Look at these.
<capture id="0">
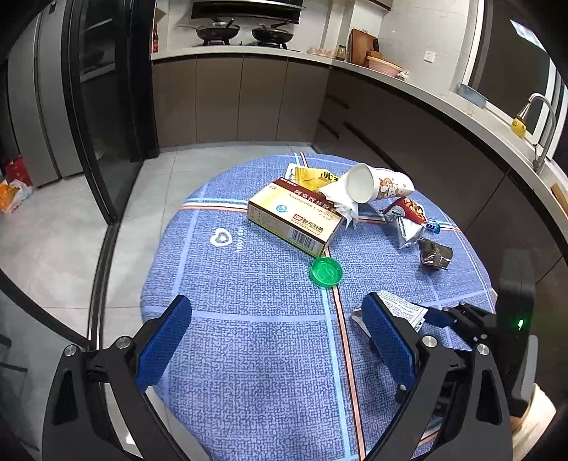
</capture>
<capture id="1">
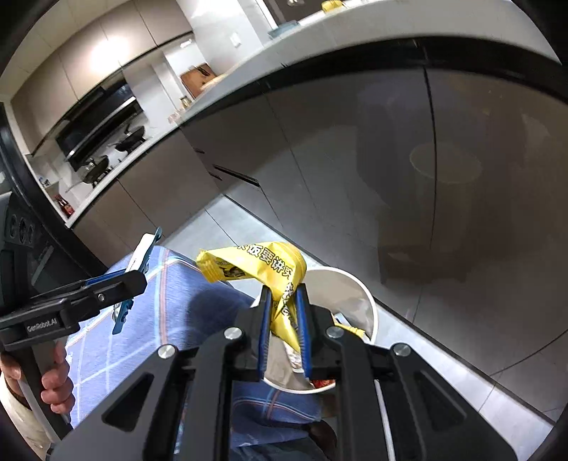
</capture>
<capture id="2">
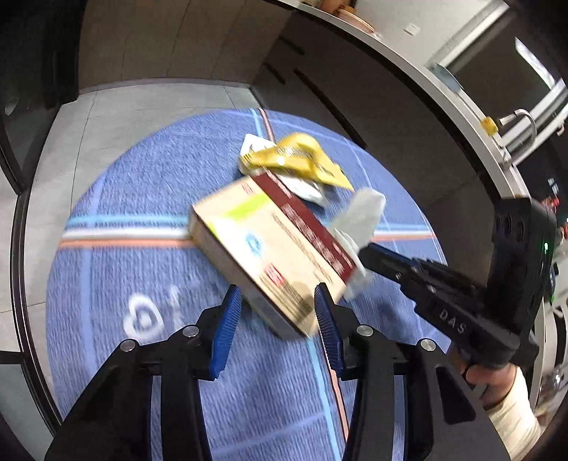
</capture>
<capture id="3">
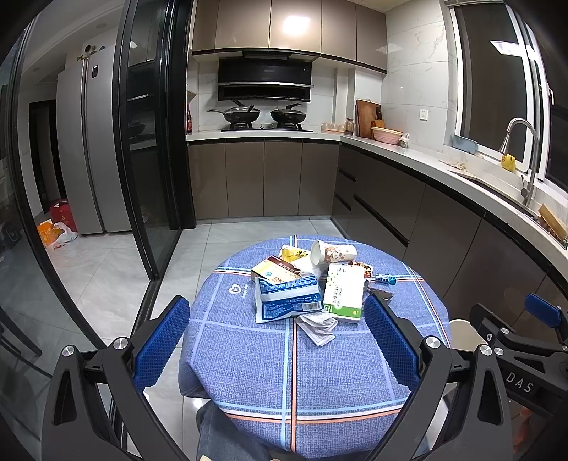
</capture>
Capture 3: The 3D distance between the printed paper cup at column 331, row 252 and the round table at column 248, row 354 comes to 249 mm.
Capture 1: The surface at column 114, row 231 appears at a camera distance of 1367 mm.
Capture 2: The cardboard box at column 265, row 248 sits 127 mm from the camera.
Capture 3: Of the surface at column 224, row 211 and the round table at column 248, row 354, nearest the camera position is the round table at column 248, row 354.
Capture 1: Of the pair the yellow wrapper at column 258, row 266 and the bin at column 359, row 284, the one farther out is the bin.
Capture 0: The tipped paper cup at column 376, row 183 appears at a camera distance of 241 mm.
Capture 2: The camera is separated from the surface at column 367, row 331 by 75 mm.
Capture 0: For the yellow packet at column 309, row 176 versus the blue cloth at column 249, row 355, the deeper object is the yellow packet.
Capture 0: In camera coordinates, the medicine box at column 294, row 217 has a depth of 242 mm.
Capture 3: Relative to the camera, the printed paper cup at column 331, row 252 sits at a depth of 430 mm.
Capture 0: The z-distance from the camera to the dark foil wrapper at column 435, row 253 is 250 mm.
